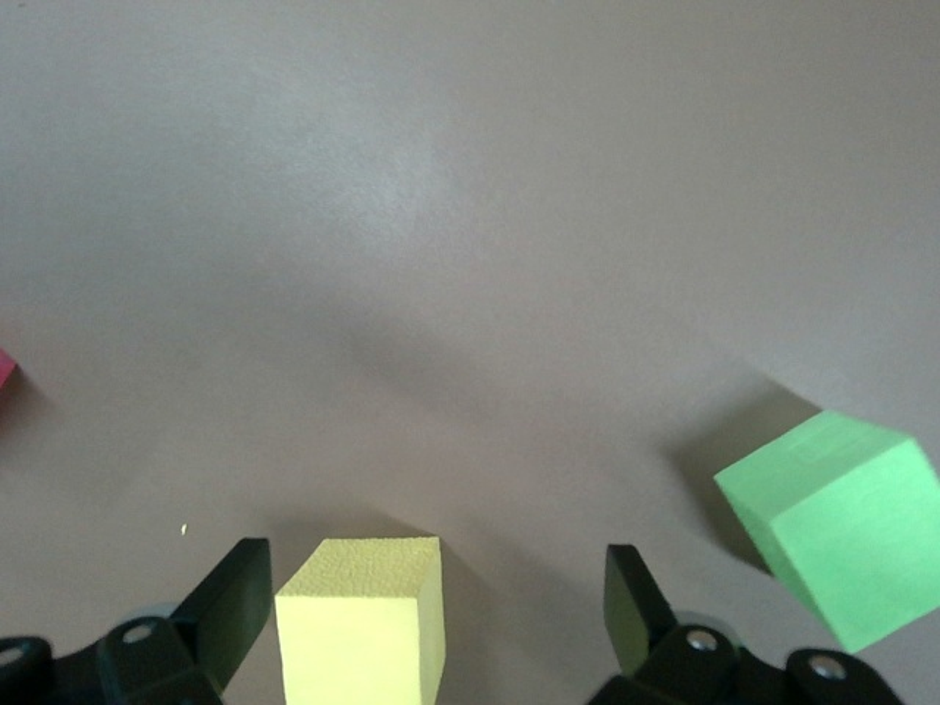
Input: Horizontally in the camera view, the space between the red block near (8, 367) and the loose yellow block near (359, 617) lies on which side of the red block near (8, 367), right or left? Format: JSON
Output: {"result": "right"}
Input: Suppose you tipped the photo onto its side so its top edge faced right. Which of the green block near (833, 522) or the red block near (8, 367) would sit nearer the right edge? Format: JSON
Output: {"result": "the red block"}
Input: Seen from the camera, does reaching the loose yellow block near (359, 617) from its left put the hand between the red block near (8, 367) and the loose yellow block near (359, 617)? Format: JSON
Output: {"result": "yes"}
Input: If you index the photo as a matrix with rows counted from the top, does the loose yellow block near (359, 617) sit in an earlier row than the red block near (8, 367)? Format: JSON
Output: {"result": "no"}
